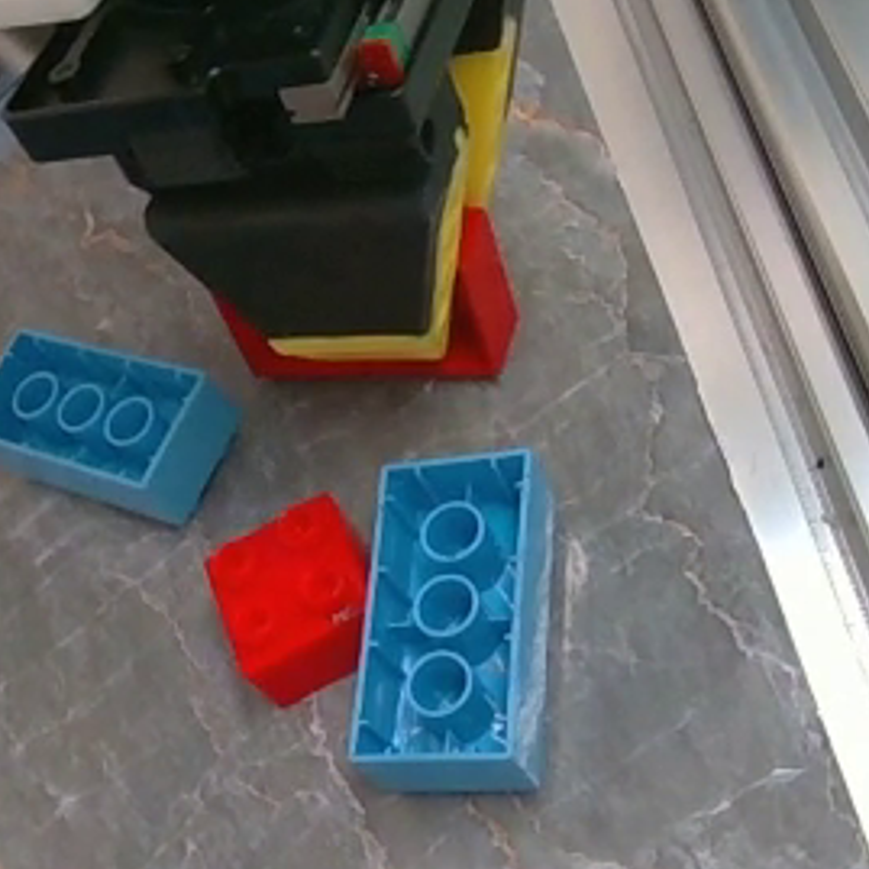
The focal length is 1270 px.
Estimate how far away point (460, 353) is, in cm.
28.2
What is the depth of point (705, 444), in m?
0.26
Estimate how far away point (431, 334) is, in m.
0.25
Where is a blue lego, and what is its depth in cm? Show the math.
Location: (453, 615)
Opposite edges: (444, 793), (459, 457)
Size in the image = √((459 − 444)² + (793 − 457)²) = 336 px
Real size ≈ 6.6 cm
Depth = focal length × real size / size in the image = 1270 × 6.6 / 336 = 24.9 cm
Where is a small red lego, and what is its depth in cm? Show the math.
Location: (292, 596)
Opposite edges: (261, 528), (337, 681)
Size in the image = √((337 − 261)² + (681 − 528)²) = 171 px
Real size ≈ 3.6 cm
Depth = focal length × real size / size in the image = 1270 × 3.6 / 171 = 26.7 cm
